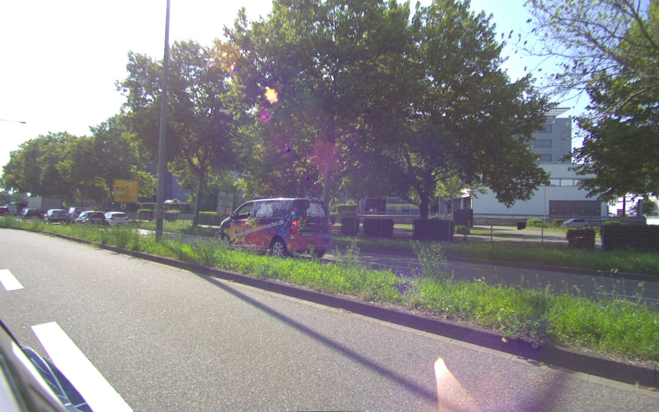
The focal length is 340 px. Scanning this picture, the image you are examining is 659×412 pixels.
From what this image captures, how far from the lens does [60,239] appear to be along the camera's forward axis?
1792cm

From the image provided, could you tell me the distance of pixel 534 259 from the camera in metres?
10.5

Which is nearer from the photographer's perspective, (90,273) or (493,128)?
(90,273)

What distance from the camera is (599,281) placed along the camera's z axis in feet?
26.8

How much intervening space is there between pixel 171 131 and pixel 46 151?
141ft

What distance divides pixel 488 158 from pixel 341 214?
56.4 feet

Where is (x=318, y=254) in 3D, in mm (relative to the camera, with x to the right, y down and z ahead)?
(-176, 1377, 9740)

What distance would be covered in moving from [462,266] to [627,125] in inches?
594

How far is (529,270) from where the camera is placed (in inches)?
395

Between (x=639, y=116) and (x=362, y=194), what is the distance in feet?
53.5

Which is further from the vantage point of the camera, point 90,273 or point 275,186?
point 275,186

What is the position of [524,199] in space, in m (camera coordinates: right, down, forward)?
(13.51, -0.34, 23.17)

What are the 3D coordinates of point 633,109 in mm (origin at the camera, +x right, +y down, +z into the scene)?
(13607, -4094, 15094)

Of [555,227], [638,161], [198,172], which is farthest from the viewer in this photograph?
[555,227]

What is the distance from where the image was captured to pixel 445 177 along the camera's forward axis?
3030cm

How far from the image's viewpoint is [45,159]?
52.2 m

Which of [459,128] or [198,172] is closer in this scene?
[459,128]

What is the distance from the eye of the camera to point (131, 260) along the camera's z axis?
10.1 metres

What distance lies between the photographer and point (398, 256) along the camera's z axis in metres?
13.3

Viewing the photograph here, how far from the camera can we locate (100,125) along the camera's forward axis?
44318 mm

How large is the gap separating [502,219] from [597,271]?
53.2 meters

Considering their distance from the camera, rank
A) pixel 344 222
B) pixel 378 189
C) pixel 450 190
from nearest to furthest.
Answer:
pixel 344 222 → pixel 378 189 → pixel 450 190

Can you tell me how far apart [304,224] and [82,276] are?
5.31 m
